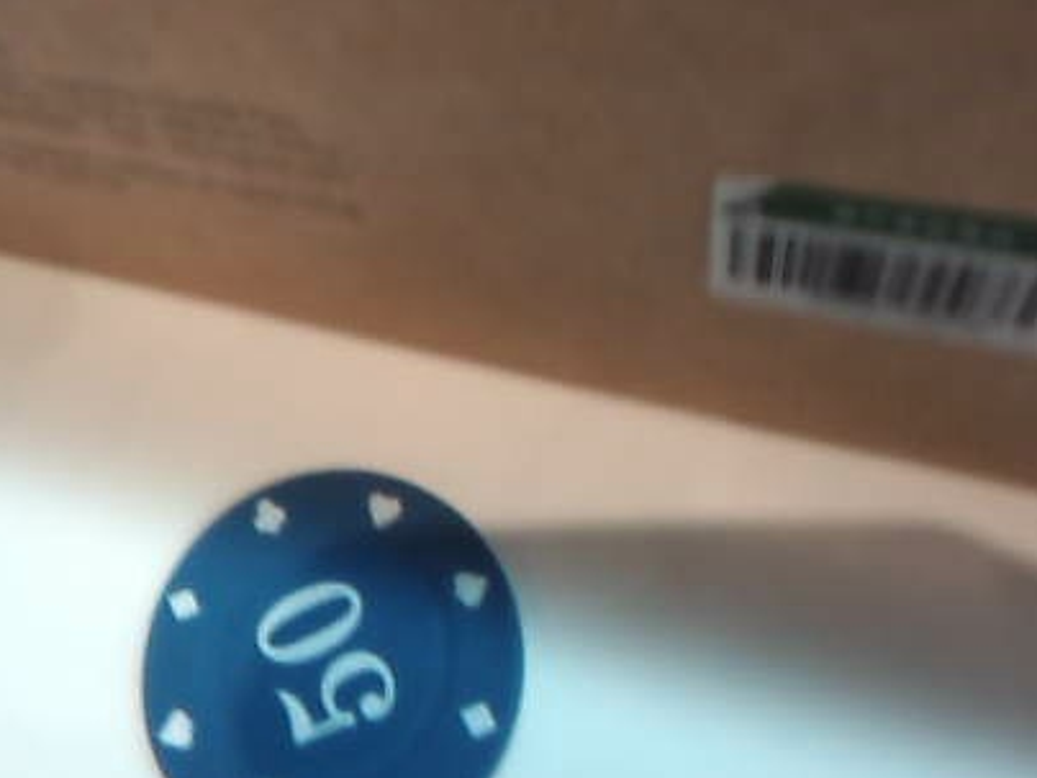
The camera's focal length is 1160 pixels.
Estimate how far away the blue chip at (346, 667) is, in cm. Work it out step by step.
True size ≈ 3.9 cm
Endpoints: (159, 601), (512, 726)
Apparent size = √((512 − 159)² + (726 − 601)²) = 374 px
Distance from the camera = focal length × true size ÷ apparent size = 1160 × 3.9 ÷ 374 = 12.1 cm
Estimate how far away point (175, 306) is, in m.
0.138
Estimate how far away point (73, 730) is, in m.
0.119
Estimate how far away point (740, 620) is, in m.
0.110
